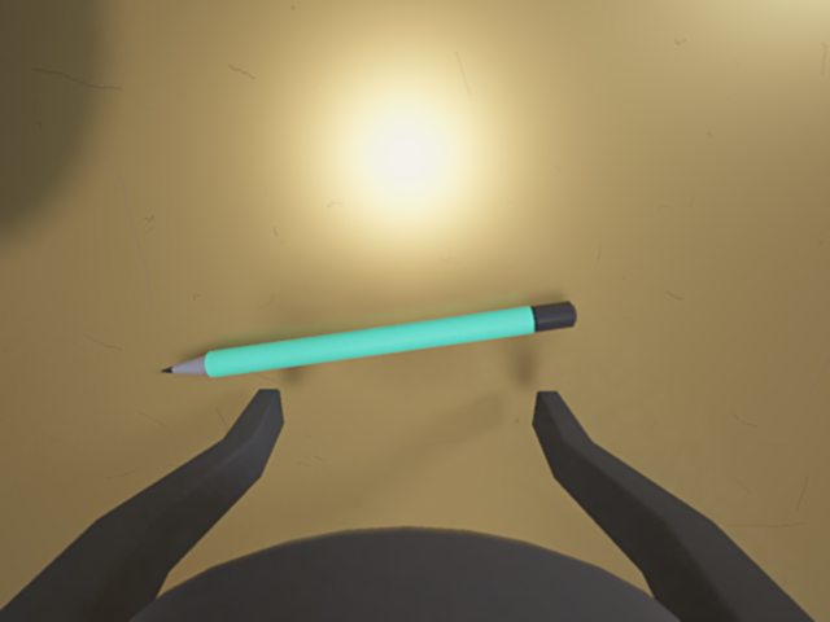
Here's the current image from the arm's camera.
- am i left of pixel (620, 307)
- Yes
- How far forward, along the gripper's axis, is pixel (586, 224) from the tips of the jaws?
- Approximately 1.1 cm
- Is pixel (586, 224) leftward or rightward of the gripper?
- Right
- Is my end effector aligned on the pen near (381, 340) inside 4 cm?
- Yes
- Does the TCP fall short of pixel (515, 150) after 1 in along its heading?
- No
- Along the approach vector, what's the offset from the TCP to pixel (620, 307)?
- Approximately 1.0 cm
